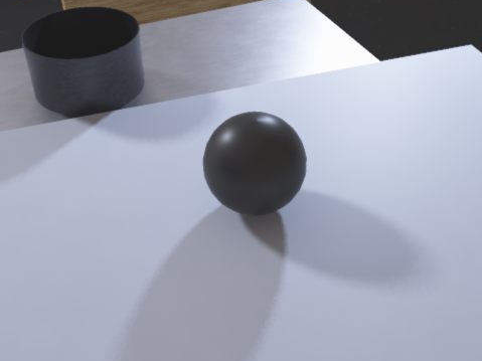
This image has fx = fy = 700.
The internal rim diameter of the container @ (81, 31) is 9 centimeters.
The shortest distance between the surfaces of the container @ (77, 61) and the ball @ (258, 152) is 13 centimeters.
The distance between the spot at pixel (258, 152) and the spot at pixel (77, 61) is 19 centimeters.
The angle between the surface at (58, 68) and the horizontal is 90°.
